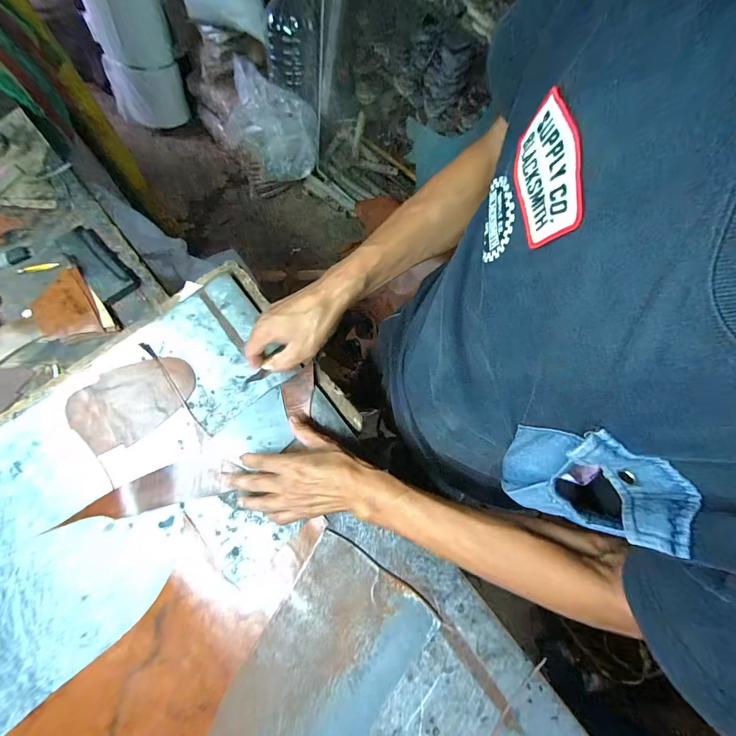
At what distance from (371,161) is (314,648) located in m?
1.693

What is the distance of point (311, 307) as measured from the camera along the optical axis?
0.358 meters

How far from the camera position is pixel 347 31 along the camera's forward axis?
4.095 feet

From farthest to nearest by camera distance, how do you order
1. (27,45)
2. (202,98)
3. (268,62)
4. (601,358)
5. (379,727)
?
(202,98) > (268,62) > (27,45) > (379,727) > (601,358)

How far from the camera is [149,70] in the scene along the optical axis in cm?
155.6

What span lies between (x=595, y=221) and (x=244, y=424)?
42.5 centimetres

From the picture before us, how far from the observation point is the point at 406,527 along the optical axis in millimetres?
341

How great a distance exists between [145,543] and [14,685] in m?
0.181

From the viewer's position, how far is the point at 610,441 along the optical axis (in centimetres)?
18.8

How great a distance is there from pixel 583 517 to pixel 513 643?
11.98 inches

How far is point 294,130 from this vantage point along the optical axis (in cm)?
140.4

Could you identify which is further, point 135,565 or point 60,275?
point 60,275

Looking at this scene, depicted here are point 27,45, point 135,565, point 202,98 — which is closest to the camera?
point 135,565

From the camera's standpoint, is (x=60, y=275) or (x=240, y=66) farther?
(x=240, y=66)

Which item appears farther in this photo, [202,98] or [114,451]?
[202,98]

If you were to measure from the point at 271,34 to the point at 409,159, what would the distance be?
667 mm

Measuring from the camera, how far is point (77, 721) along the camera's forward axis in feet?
1.210

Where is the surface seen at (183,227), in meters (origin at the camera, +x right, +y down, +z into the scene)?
(-0.777, -0.591, 1.477)

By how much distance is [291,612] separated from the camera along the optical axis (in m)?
0.404

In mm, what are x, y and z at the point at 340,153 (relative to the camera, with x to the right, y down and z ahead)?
(-131, -1024, 1677)

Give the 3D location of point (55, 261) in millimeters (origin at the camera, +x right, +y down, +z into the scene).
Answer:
(-488, -167, 548)

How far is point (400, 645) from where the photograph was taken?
1.311 feet
